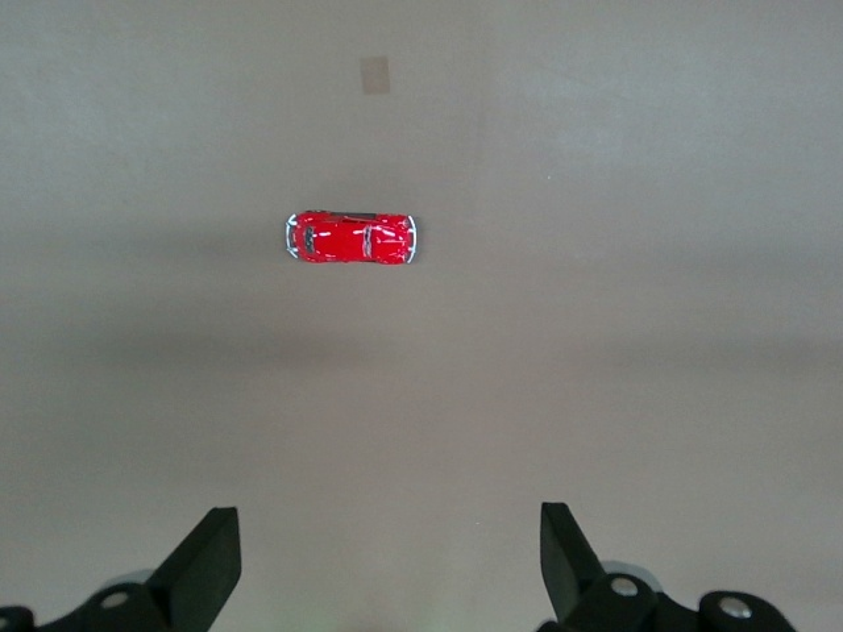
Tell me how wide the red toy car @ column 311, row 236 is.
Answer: Somewhere near 4.2 centimeters.
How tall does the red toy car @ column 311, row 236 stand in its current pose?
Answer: Its top is 3.3 centimeters up.
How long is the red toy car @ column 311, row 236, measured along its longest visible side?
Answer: Approximately 11.8 centimeters.
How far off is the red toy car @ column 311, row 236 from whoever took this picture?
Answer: The depth is 45.0 centimeters.
